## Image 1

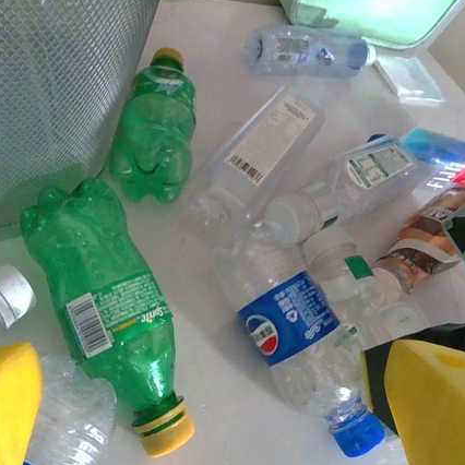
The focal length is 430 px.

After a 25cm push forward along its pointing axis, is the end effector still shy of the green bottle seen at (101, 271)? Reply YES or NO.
NO
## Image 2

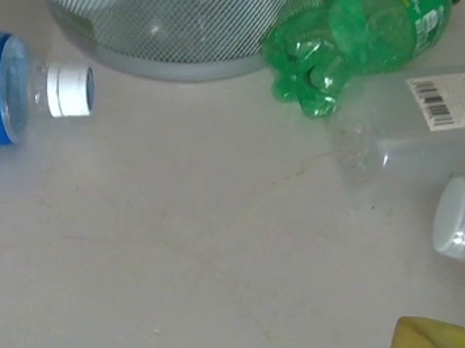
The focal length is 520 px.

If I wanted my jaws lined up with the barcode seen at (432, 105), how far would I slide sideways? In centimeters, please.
Something like 12.1cm to the right.
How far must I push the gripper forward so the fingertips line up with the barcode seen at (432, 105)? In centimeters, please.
The barcode seen at (432, 105) is 16.7cm ahead.
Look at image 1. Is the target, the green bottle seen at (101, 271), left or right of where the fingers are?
Hmm, left.
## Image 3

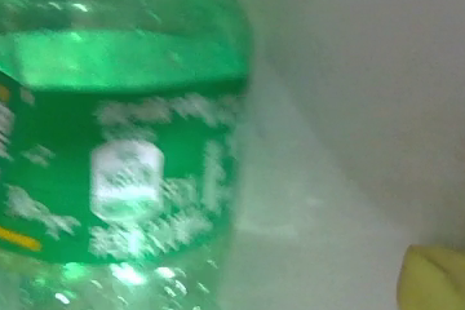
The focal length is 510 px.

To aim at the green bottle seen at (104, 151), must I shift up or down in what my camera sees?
It's up.
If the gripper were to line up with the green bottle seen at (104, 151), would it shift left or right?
Left!
